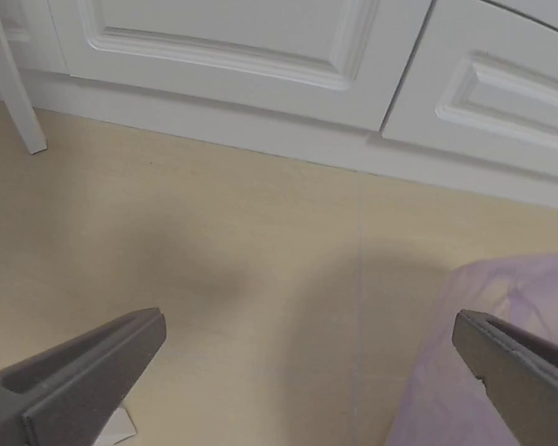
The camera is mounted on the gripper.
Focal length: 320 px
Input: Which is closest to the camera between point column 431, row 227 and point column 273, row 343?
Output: point column 273, row 343
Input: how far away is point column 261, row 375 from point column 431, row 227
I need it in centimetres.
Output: 27.2
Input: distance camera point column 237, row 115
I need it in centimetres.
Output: 37.5
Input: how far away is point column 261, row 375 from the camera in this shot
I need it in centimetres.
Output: 29.1
